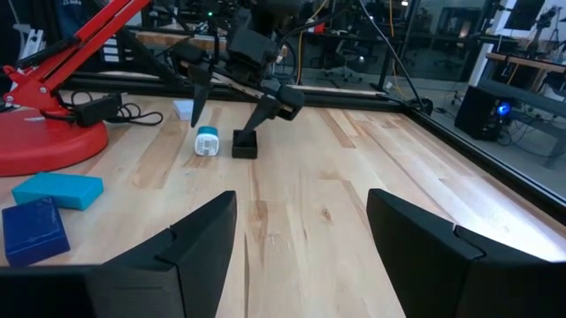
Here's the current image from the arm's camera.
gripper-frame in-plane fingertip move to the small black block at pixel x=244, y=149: left 6.2 cm / down 7.0 cm
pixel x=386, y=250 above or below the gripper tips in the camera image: below
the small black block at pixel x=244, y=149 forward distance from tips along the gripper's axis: 26.9 cm
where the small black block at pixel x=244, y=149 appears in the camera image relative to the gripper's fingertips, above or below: above
